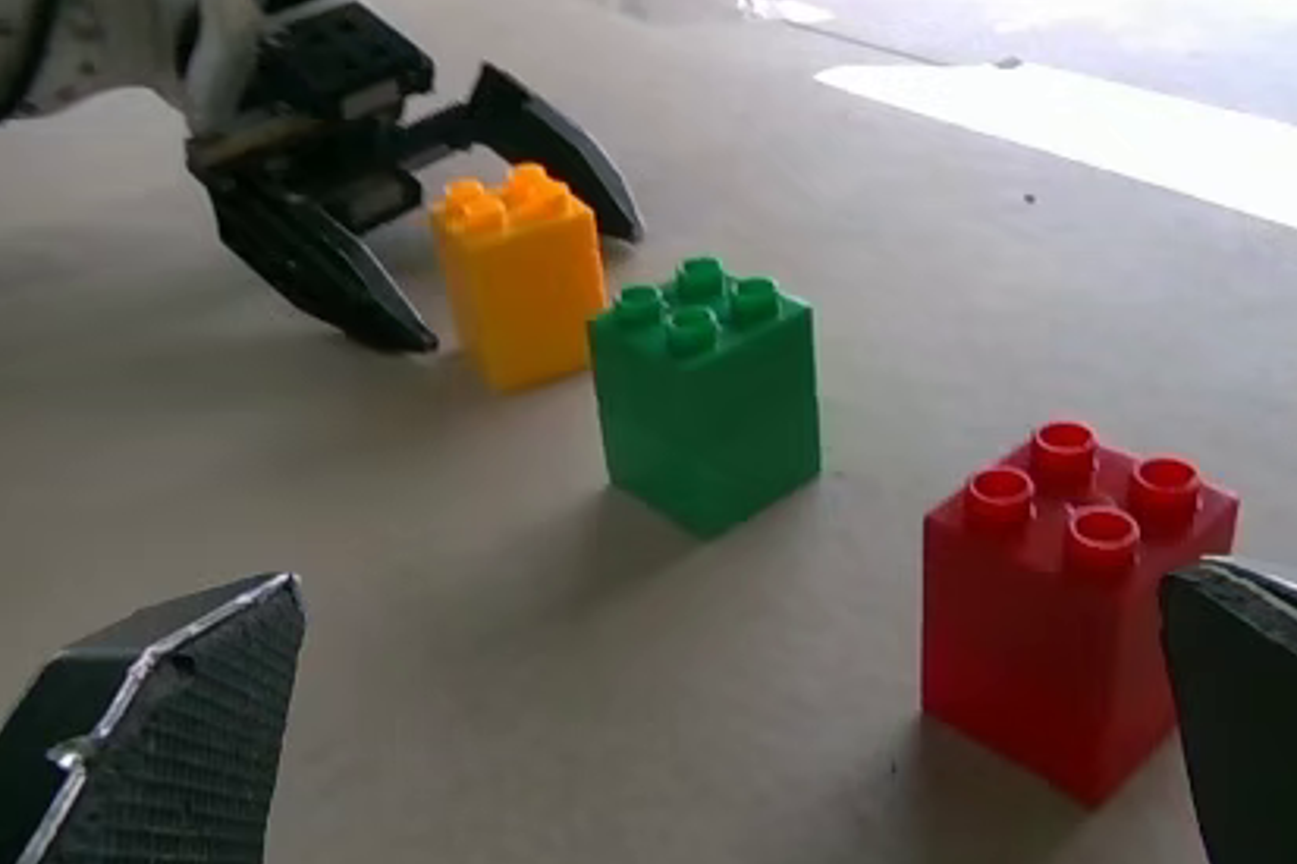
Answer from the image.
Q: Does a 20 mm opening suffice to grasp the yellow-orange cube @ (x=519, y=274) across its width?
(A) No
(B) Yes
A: (A)
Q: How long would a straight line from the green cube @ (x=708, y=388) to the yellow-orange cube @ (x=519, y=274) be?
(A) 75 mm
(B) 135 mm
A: (A)
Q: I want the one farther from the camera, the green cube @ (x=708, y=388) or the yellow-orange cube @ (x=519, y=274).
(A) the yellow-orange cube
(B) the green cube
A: (A)
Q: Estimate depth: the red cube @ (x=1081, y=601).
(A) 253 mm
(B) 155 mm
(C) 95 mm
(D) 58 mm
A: (B)
